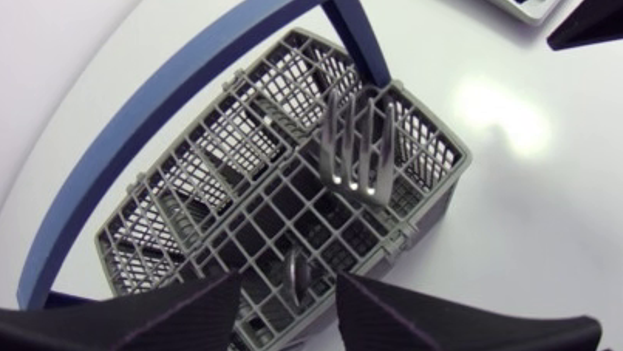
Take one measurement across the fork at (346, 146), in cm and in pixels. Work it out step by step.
Physical span ~ 3.8 cm
Opposite edges: (320, 145), (393, 150)
Span in pixels = sqrt((393 - 320)**2 + (150 - 145)**2) = 73 px
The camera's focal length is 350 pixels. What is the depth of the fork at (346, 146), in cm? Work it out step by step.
Distance from the camera = focal length * physical span / span in pixels = 350 * 3.8 / 73 = 18.2 cm
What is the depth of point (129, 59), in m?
0.49
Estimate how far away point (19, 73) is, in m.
0.45
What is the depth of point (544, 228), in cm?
23.6
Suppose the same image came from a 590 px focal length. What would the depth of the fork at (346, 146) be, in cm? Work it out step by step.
Distance from the camera = focal length * physical span / span in pixels = 590 * 3.8 / 73 = 30.7 cm
